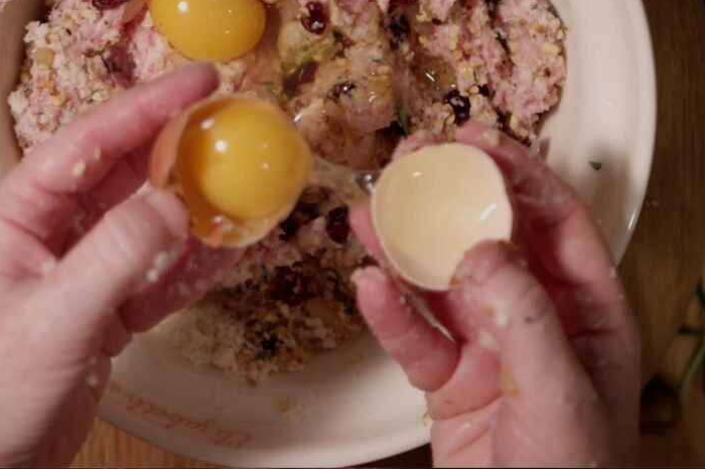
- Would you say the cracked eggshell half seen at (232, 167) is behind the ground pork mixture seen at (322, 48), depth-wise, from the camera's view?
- No
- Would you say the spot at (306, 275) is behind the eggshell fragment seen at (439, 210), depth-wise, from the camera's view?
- Yes
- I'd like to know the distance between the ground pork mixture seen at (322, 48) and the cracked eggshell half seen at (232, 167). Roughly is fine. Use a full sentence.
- The segment joining the ground pork mixture seen at (322, 48) and the cracked eggshell half seen at (232, 167) has a length of 0.07 metres.
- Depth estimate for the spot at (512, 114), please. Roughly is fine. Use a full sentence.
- From the lens, the spot at (512, 114) is about 0.44 metres away.
